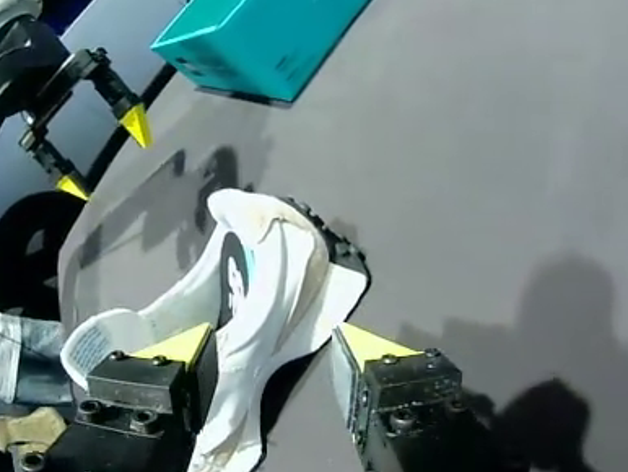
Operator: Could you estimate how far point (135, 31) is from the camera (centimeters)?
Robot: Roughly 191.7 centimeters from the viewpoint.
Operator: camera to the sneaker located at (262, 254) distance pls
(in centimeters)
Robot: It's about 20.1 centimeters away.
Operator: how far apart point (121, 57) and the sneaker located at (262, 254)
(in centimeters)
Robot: Looks like 254.6 centimeters.
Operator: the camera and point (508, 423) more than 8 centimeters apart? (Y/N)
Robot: Y
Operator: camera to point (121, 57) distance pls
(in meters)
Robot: 1.951 meters or so.
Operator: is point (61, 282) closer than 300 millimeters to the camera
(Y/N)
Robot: N
